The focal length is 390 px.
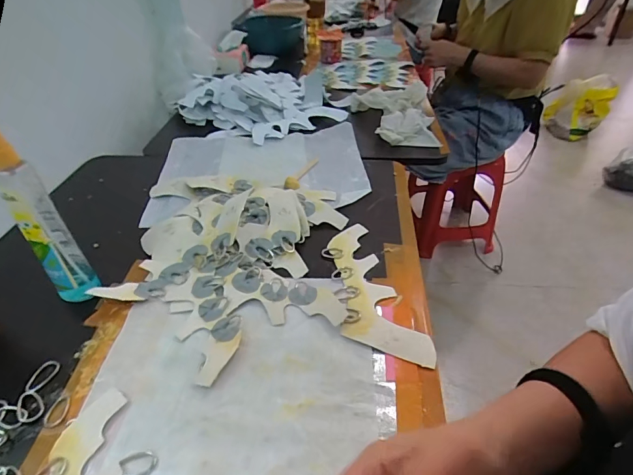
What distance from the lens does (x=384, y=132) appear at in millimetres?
771

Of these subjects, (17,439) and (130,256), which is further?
(130,256)

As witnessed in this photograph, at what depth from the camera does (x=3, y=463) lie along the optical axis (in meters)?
0.330

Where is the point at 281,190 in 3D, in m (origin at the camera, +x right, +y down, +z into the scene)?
(-0.055, -0.075, 0.616)

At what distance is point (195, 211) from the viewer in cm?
56.0

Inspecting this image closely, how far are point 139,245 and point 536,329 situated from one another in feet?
4.342

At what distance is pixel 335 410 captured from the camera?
35.3cm

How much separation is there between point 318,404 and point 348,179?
1.282 ft

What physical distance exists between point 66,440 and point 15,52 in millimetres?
985

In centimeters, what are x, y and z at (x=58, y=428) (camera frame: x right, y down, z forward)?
(-23.0, 17.1, 34.9)

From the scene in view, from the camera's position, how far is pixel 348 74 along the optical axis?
1.142 m

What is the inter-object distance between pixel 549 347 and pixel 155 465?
131.7cm

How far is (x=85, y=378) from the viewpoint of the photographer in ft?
1.263

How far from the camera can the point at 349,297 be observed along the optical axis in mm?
454

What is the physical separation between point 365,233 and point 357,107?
0.445 meters

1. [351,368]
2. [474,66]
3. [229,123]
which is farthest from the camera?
[474,66]

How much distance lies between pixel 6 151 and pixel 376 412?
0.420 metres

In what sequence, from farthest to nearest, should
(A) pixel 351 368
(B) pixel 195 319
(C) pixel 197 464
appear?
(B) pixel 195 319
(A) pixel 351 368
(C) pixel 197 464

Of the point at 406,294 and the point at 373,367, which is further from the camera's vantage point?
the point at 406,294

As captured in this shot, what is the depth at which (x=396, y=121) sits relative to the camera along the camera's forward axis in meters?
0.790

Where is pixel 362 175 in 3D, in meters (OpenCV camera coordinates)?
(0.080, -0.106, 0.671)

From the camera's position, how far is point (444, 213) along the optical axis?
6.349ft
